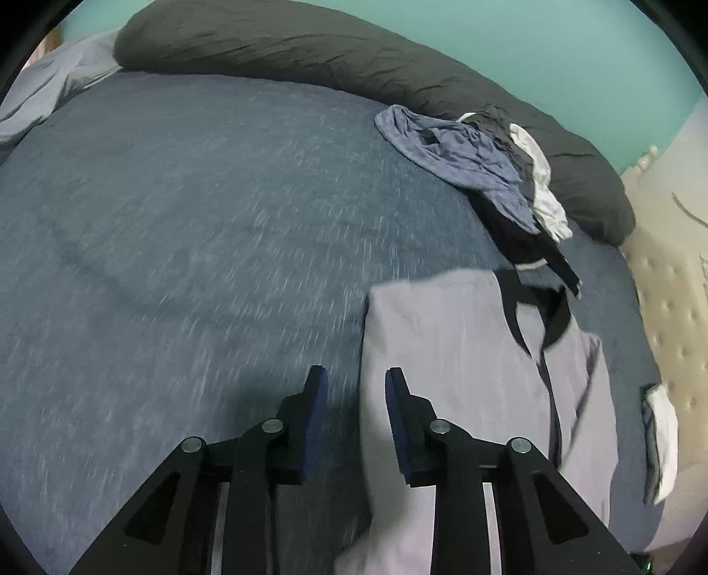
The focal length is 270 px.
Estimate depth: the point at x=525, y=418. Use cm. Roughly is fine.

approximately 23cm

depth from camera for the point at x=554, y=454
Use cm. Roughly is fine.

approximately 23cm

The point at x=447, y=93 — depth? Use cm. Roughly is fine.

approximately 45cm

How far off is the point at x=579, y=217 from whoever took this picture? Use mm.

approximately 642mm

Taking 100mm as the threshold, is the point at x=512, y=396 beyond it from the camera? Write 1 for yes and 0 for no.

1

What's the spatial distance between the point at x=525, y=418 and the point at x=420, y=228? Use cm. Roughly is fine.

approximately 26cm

